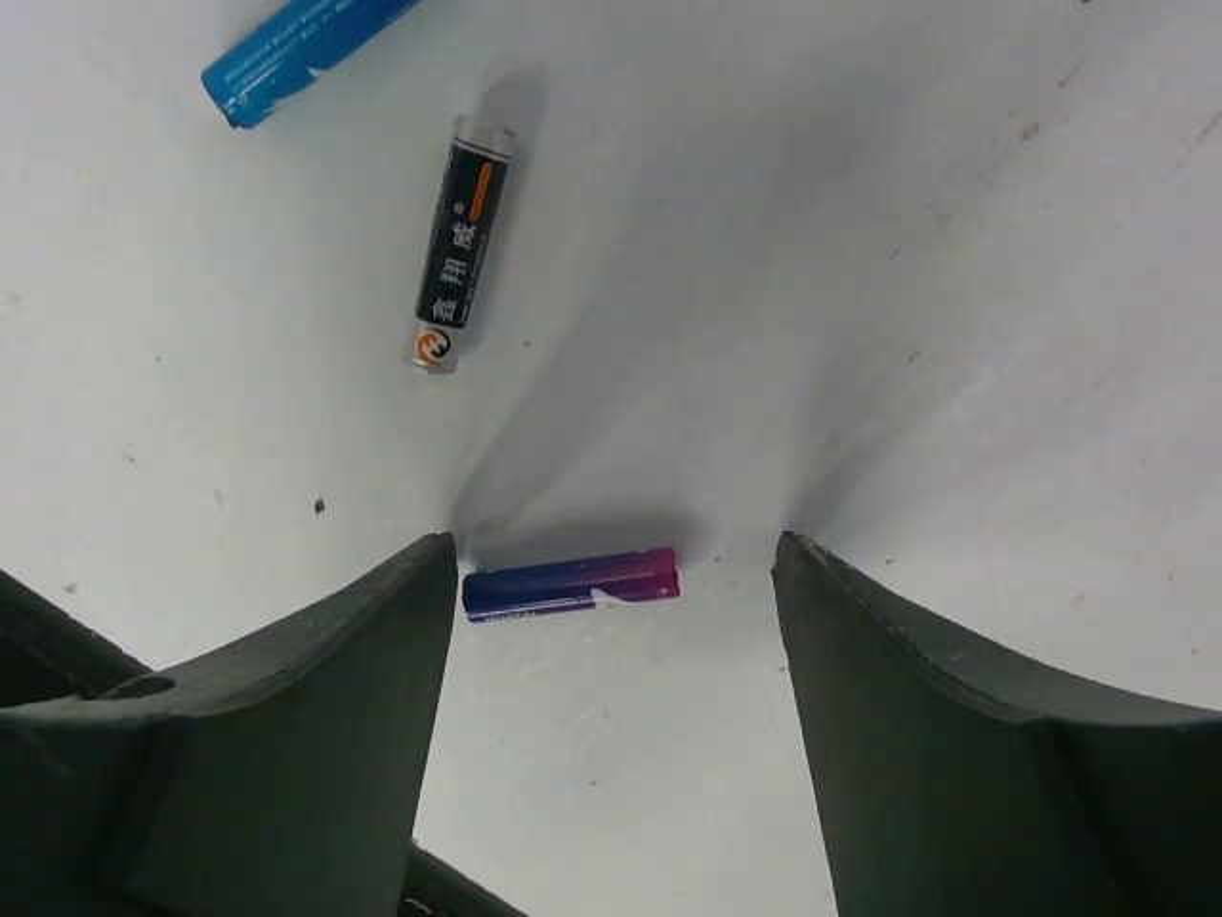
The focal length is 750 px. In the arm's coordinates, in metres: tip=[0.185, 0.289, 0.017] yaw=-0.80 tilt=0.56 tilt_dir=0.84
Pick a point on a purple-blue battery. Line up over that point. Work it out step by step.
Purple-blue battery: at (642, 574)
Going straight down, the gripper lands at: (613, 547)
Gap right in the picture ~ 0.006 m
Gap up in the picture ~ -0.004 m
Picture right, in the arm's axes = (cos(yaw), sin(yaw)) = (cos(-0.80), sin(-0.80)) = (0.697, -0.717)
Picture up, in the arm's axes = (-sin(yaw), cos(yaw)) = (0.717, 0.697)
Move = gap right * picture right + gap up * picture up = 0.006 * (0.697, -0.717) + (-0.004) * (0.717, 0.697) = (0.001, -0.007) m
Goal = tip + move = (0.185, 0.289) + (0.001, -0.007) = (0.186, 0.282) m
Distance to move = sqrt(0.001**2 + (-0.007)**2) = 0.007 m
Lined up before moving (within 0.02 m)? 0.007 < 0.02, so yes
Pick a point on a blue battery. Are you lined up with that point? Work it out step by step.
Blue battery: at (308, 37)
Going straight down, the gripper lands at: (613, 547)
Gap right in the picture ~ -0.045 m
Gap up in the picture ~ 0.090 m
Picture right, in the arm's axes = (cos(yaw), sin(yaw)) = (cos(-0.80), sin(-0.80)) = (0.697, -0.717)
Picture up, in the arm's axes = (-sin(yaw), cos(yaw)) = (0.717, 0.697)
Move = gap right * picture right + gap up * picture up = -0.045 * (0.697, -0.717) + 0.090 * (0.717, 0.697) = (0.033, 0.095) m
Goal = tip + move = (0.185, 0.289) + (0.033, 0.095) = (0.218, 0.384) m
Distance to move = sqrt(0.033**2 + 0.095**2) = 0.101 m
Lined up (within 0.02 m)? 0.101 >= 0.02, so no
